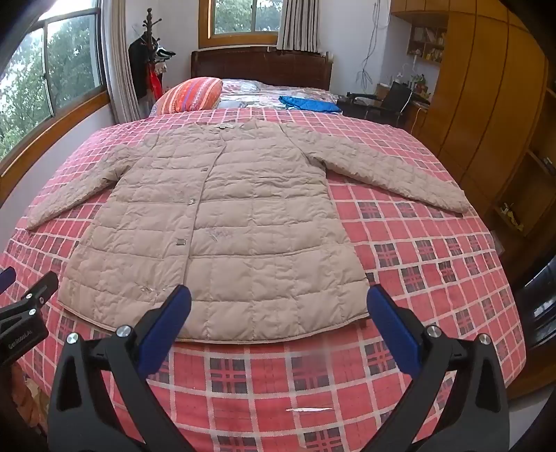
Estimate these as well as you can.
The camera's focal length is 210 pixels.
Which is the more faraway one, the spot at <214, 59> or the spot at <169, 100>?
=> The spot at <214, 59>
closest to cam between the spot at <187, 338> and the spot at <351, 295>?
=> The spot at <187, 338>
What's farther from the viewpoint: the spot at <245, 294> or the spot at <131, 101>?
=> The spot at <131, 101>
